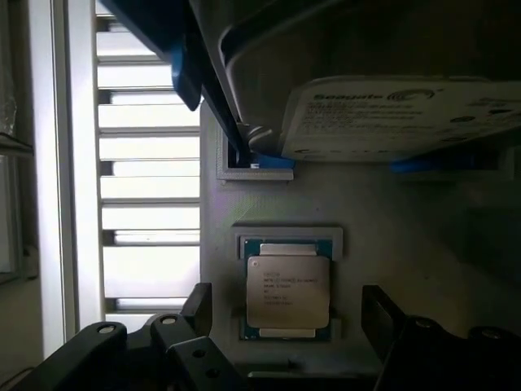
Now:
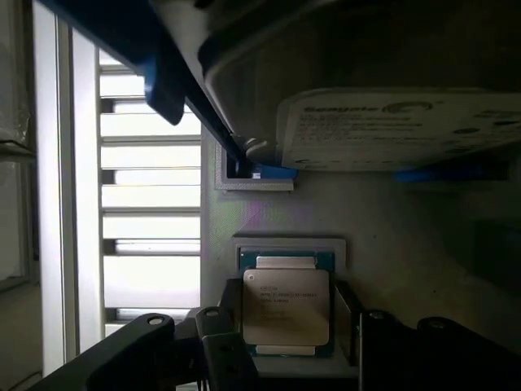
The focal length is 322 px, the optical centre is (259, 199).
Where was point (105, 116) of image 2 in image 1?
[103, 107]
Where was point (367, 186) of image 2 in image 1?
[363, 176]
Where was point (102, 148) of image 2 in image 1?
[101, 139]
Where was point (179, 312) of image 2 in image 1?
[178, 302]
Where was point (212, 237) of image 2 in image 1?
[212, 227]
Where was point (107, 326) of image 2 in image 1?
[107, 316]
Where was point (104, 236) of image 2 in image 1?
[103, 227]
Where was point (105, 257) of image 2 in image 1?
[104, 248]
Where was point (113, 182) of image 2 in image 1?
[111, 173]
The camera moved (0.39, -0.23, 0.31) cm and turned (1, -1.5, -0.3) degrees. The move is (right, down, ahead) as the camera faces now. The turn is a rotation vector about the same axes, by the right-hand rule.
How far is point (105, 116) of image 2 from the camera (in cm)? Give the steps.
Same point in image 1: (103, 107)
Lens distortion: small
Corrected for the turn = (103, 107) rotated by (-1, 1.5, 0.3) degrees = (114, 113)
Parallax in x = 114 - 105 = 9 px, too small to triangulate
Depth by eye ≈ 18.2 cm
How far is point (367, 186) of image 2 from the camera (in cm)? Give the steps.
Same point in image 1: (363, 176)
Lens distortion: small
Corrected for the turn = (363, 176) rotated by (-1, 1.5, 0.3) degrees = (372, 182)
Parallax in x = 372 - 367 = 5 px, too small to triangulate
Depth by eye ≈ 16.8 cm
